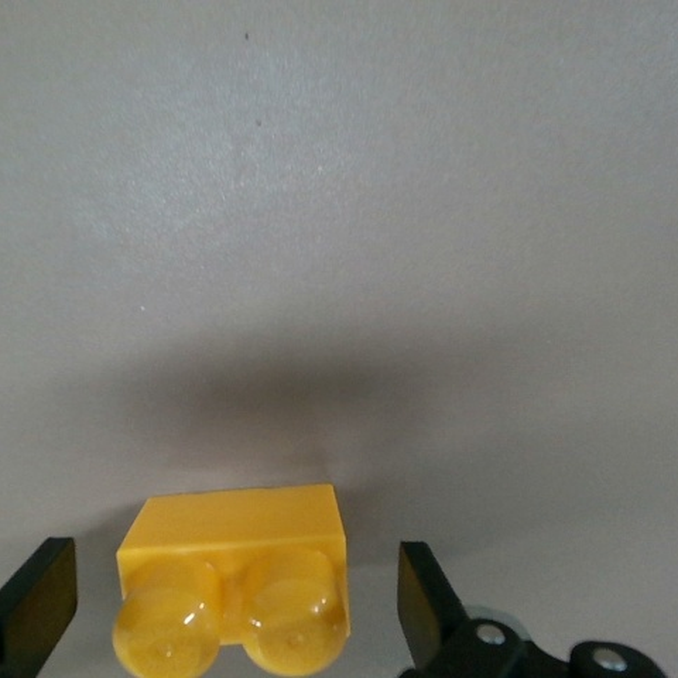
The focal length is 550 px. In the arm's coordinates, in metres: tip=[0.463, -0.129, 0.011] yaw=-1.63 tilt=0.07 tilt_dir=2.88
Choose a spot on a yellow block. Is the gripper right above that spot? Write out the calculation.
Yellow block: pixel (233, 593)
Spot straight below the gripper: (239, 552)
Error right in the picture ~ 0.000 m
Error up in the picture ~ -0.001 m
Picture right, in the arm's axes = (cos(yaw), sin(yaw)) = (cos(-1.63), sin(-1.63)) = (-0.059, -0.998)
Picture up, in the arm's axes = (-sin(yaw), cos(yaw)) = (0.998, -0.059)
Move = error right * picture right + error up * picture up = 0.000 * (-0.059, -0.998) + (-0.001) * (0.998, -0.059) = (-0.001, 0.000) m
Target = tip + move = (0.463, -0.129) + (-0.001, 0.000) = (0.462, -0.129) m
Length of the move = sqrt((-0.001)**2 + 0.000**2) = 0.001 m
Lined up (within 0.02 m)? 0.001 < 0.02, so yes
